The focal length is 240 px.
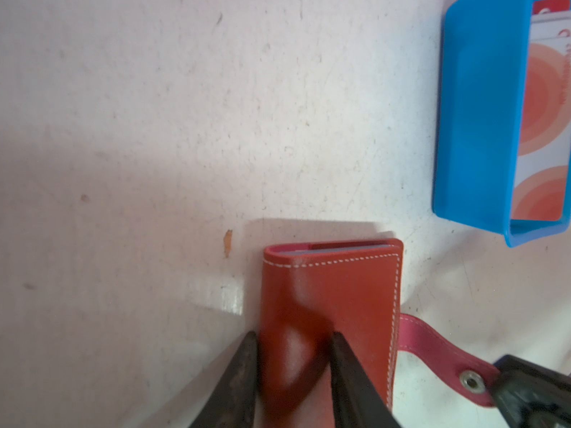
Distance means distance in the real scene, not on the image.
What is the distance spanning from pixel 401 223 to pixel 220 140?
0.339 feet

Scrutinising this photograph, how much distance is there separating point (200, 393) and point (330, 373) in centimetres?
4.9

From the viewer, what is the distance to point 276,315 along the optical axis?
84 mm

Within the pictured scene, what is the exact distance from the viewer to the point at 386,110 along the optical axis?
0.388ft

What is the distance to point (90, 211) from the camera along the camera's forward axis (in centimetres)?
7.1

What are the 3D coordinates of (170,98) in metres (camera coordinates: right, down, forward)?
(-0.036, -0.034, 0.076)

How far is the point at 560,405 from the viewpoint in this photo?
0.09 m

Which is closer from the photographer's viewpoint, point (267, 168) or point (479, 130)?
point (267, 168)

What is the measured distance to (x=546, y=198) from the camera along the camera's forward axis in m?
0.12

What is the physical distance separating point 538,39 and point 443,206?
0.291 feet

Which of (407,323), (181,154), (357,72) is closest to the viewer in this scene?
(181,154)

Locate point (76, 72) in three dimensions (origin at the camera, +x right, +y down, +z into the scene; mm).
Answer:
(-56, -36, 66)

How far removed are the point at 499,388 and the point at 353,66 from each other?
0.15 m

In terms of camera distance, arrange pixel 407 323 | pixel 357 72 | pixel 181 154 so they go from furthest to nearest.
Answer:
pixel 407 323 → pixel 357 72 → pixel 181 154

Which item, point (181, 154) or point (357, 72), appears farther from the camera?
point (357, 72)

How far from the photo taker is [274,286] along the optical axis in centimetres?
8.4

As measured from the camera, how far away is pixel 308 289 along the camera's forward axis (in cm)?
8.7

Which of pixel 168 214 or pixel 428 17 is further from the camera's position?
pixel 428 17

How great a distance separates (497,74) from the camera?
108 mm

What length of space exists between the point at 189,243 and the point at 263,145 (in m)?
0.04

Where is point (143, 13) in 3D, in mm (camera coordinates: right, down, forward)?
(-41, -54, 71)

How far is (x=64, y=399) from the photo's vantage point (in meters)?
0.07

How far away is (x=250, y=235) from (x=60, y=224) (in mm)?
55
